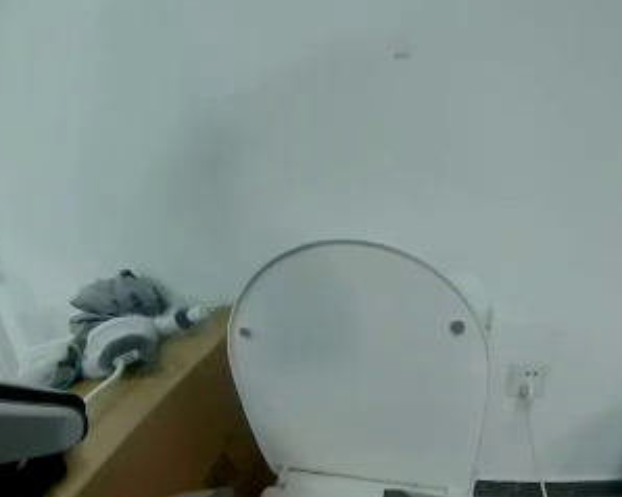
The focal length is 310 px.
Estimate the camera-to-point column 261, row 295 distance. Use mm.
~406 millimetres.
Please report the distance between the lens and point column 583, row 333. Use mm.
~474 millimetres.
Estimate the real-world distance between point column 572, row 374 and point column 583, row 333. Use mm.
~98 millimetres.
